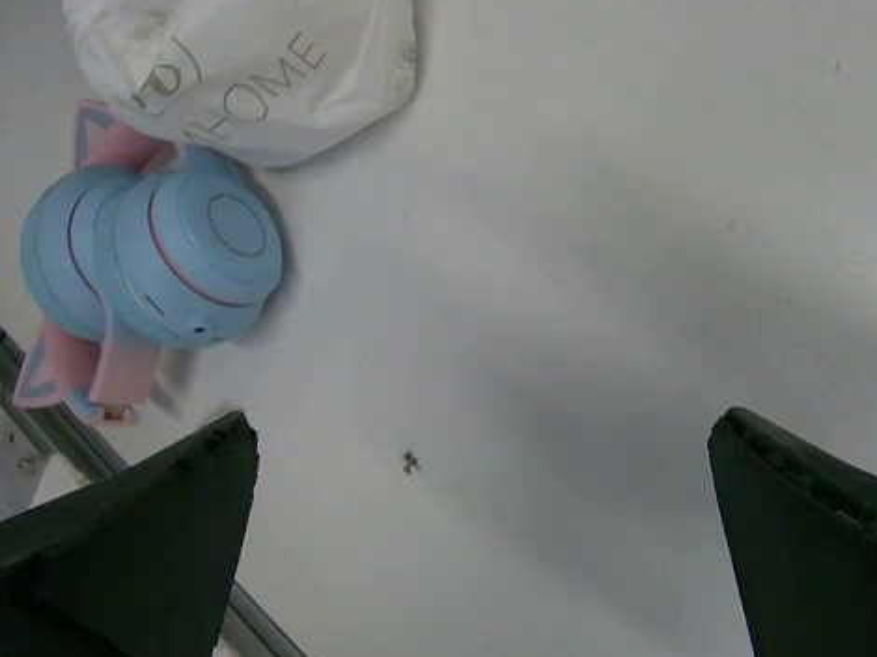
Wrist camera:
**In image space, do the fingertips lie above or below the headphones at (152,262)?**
below

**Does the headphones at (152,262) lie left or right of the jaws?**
left

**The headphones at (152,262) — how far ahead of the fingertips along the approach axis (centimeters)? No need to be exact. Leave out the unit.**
14

